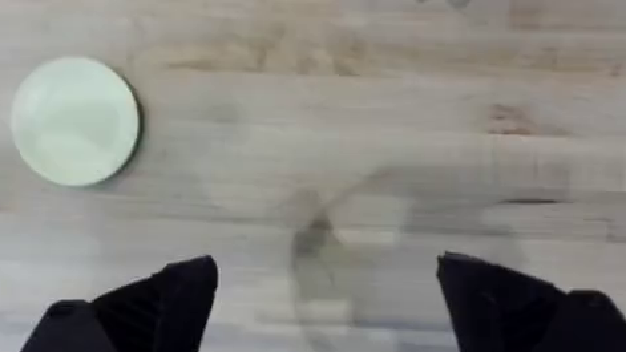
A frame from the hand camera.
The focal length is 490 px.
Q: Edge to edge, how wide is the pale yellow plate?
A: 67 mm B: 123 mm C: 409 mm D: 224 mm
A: B: 123 mm
